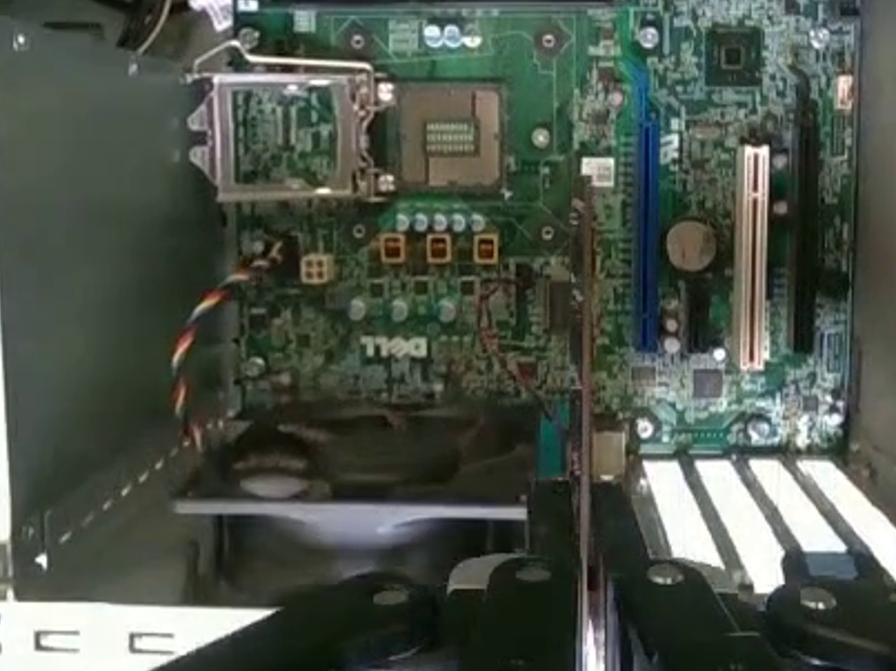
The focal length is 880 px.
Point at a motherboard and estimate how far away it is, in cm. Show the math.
Location: (532, 112)
Edges: (208, 116), (854, 144)
Size in pixels = √((854 - 208)² + (144 - 116)²) = 647 px
Physical size ≈ 24.7 cm
Distance = focal length × physical size / size in pixels = 880 × 24.7 / 647 = 33.6 cm
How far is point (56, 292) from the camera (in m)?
0.24
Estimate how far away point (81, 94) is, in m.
0.25
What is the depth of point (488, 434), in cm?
27.2
